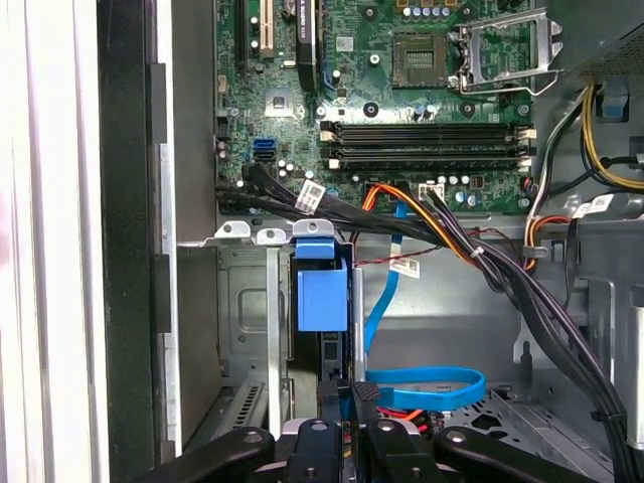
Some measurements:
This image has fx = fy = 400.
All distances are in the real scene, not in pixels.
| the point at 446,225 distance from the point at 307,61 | 136 millimetres |
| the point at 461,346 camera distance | 332 millimetres |
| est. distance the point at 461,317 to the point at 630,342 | 164 millimetres |
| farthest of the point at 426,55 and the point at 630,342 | The point at 426,55 |
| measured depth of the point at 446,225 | 263 millimetres |
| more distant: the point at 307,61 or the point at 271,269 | The point at 307,61 |
